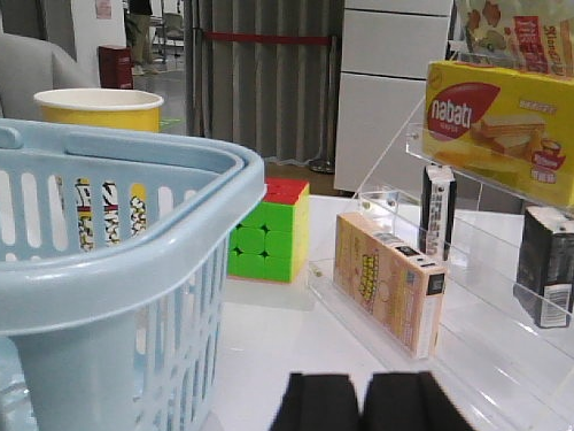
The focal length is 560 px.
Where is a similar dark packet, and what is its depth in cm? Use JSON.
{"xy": [437, 207], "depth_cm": 48.8}
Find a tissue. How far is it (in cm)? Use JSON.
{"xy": [550, 268], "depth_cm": 38.4}
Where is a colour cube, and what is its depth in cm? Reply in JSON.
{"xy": [269, 230], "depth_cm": 59.1}
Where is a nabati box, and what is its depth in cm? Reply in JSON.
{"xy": [521, 115], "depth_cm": 46.2}
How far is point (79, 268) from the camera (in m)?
0.186
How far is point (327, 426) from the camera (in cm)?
9.3
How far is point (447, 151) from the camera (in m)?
0.546
